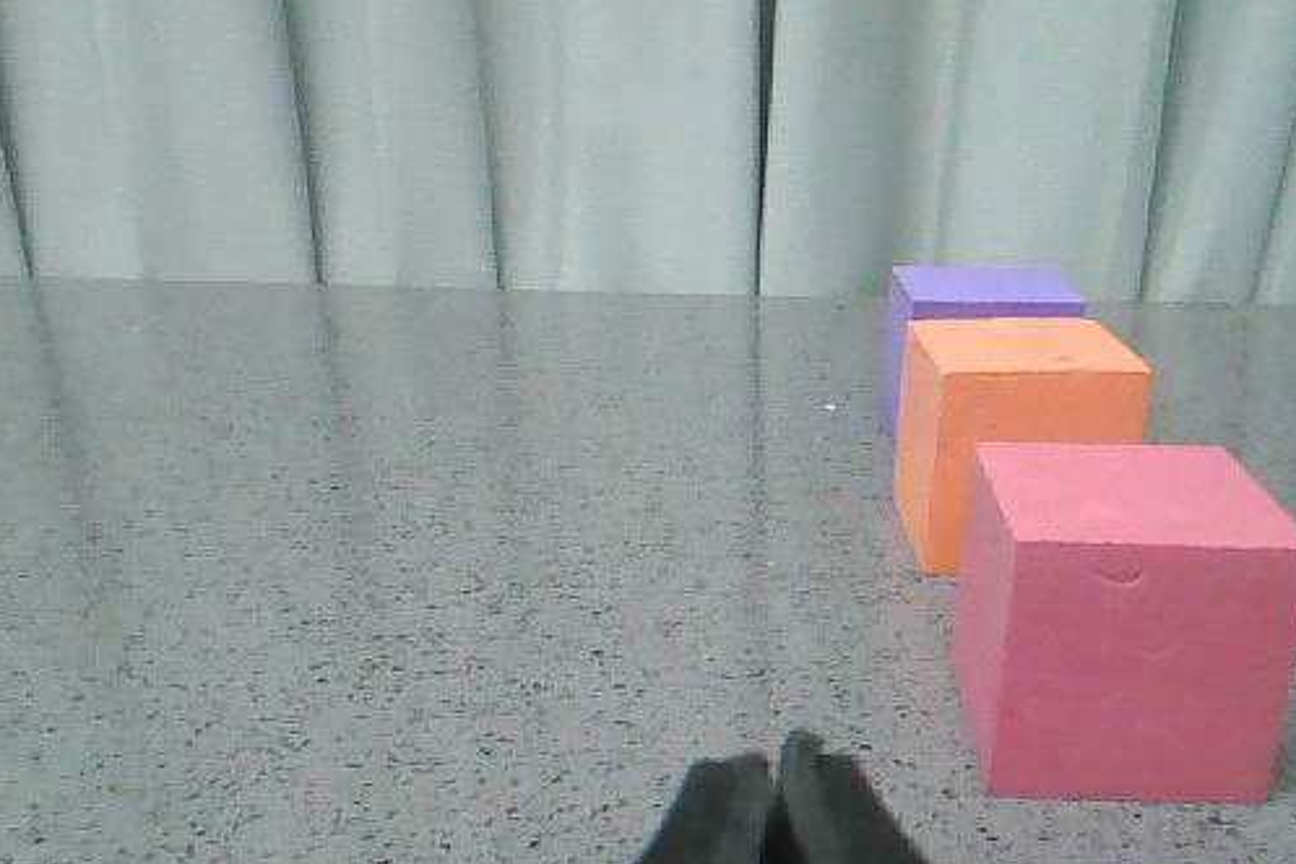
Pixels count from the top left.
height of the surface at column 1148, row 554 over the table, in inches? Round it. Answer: ~2 inches.
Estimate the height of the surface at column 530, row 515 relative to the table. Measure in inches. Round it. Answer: ~0 inches.
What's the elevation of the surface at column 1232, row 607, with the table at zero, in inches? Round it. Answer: ~2 inches.
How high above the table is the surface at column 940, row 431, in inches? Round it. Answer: ~2 inches.
